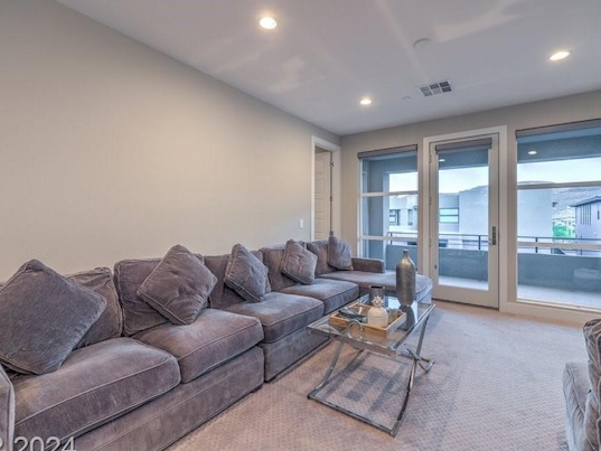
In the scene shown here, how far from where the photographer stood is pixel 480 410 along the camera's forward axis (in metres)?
2.00

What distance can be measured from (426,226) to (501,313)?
1524mm

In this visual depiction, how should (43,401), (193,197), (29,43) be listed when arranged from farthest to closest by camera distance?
(193,197), (29,43), (43,401)

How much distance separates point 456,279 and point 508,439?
123 inches

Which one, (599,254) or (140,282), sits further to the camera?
(599,254)

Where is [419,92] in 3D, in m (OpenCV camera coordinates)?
(1.41, -1.58, 3.68)

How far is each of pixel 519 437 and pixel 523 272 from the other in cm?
300

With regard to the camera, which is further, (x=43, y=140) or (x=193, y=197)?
(x=193, y=197)

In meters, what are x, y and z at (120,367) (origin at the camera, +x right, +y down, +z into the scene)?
(-0.91, 0.72, 1.55)

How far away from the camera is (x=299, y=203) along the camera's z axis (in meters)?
4.58

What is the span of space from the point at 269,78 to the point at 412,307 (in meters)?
2.68

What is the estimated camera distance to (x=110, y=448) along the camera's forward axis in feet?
4.68

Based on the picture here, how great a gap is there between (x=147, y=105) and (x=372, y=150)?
361cm

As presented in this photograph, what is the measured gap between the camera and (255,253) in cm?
332

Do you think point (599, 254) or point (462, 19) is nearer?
point (462, 19)

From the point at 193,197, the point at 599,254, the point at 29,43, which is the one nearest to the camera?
the point at 29,43

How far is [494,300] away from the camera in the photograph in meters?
4.27

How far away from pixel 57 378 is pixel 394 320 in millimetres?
1965

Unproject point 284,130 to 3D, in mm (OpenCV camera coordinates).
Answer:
(-218, -1316, 4298)

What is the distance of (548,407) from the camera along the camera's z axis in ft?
6.63

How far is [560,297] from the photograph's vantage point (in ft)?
13.1

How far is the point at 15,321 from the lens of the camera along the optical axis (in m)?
1.51

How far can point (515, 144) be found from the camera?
4.09 m
